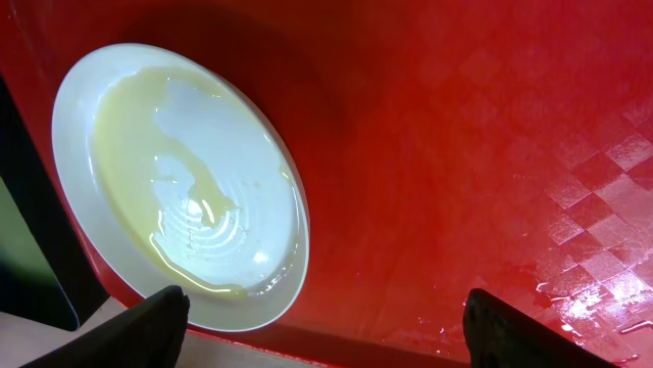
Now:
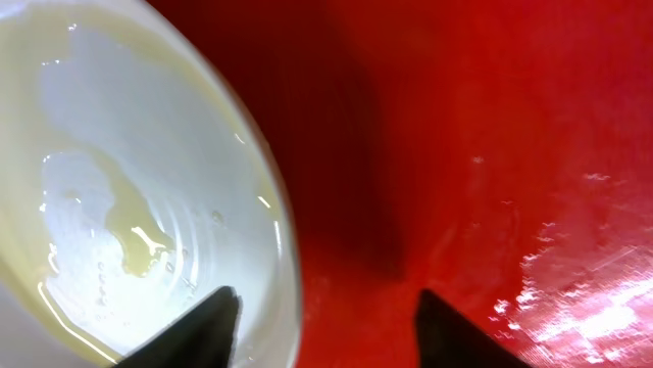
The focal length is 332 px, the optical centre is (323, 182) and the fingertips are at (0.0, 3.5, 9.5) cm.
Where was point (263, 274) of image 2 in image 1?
[287, 222]
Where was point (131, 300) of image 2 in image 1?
[207, 244]
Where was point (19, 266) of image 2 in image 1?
[138, 227]
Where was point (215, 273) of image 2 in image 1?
[259, 222]
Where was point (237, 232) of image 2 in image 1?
[269, 194]
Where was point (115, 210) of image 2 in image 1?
[196, 186]
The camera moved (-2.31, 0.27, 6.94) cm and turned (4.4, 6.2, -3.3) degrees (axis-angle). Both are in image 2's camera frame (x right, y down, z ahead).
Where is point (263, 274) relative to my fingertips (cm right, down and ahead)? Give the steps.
Match in image 1: (287, 222)
Lens distortion: small
Corrected for the turn = (287, 222) rotated by (-4.4, -6.2, 3.3) degrees = (246, 246)
Shift in y = 246 - 274 = -28 px
Pixels from centre = 246 - 182 = 64 px
Depth = (focal length × move down - pixels from centre × move ahead) / shift = (332 × 0.27 - 64 × 6.94) / (-28) = (89.64 - 444.16) / (-28) = -354.52 / (-28) = 12.7 cm
Right of the camera = (x - centre x) × depth / focal length = (263 - 323) × 12.7 / 332 = -2.3 cm
Down from the camera = (y - centre y) × depth / focal length = (274 - 182) × 12.7 / 332 = 3.5 cm
Offset = (right, down, depth) - fingertips = (-2.3, 3.5, 12.7) - (0.0, 3.5, 9.5) = (-2.3, 0.0, 3.2) cm
If I closed now, would that point be between the fingertips? no
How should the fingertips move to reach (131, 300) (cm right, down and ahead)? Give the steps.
Match in image 1: (207, 244)
Lens distortion: small
Corrected for the turn = (207, 244) rotated by (-4.4, -6.2, 3.3) degrees = (158, 266)
Shift in y = 266 - 300 = -34 px
Pixels from centre = 266 - 182 = 84 px
Depth = (focal length × move down - pixels from centre × move ahead) / shift = (332 × 0.27 - 84 × 6.94) / (-34) = (89.64 - 582.96) / (-34) = -493.32 / (-34) = 14.5 cm
Right of the camera = (x - centre x) × depth / focal length = (131 - 323) × 14.5 / 332 = -8.4 cm
Down from the camera = (y - centre y) × depth / focal length = (300 - 182) × 14.5 / 332 = 5.2 cm
Offset = (right, down, depth) - fingertips = (-8.4, 5.2, 14.5) - (0.0, 3.5, 9.5) = (-8.4, 1.7, 5.0) cm
If I closed now, would that point be between the fingertips? no
